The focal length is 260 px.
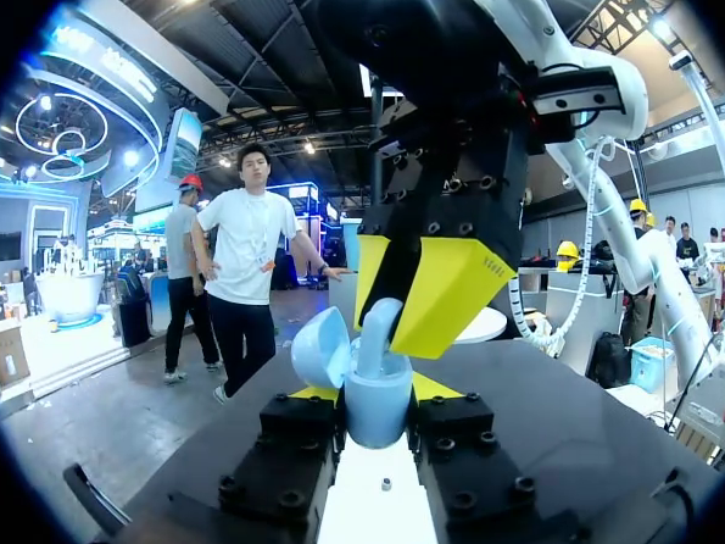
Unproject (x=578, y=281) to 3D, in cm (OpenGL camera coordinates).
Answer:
(168.1, -6.3, -148.5)

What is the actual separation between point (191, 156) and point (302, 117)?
315.5 cm

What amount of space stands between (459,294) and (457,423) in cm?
3.9

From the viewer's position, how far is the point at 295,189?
223.31 inches

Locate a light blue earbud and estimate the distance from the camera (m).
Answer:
[383, 326], 0.077 m

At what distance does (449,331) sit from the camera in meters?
0.072

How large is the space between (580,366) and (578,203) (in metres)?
3.866

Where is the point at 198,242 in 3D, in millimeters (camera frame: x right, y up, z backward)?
(-772, 142, -1019)

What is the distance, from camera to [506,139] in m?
0.065

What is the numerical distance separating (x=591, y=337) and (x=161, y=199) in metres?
4.855

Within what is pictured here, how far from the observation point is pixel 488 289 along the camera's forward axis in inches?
2.64

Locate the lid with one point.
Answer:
(322, 350)

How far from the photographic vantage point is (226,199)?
1.072 meters

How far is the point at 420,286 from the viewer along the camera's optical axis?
72mm

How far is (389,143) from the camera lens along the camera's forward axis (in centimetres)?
12.5

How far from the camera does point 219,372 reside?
72.19 inches

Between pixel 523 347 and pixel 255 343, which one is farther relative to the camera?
pixel 255 343

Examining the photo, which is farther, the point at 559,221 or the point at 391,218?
the point at 559,221

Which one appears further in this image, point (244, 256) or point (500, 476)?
point (244, 256)
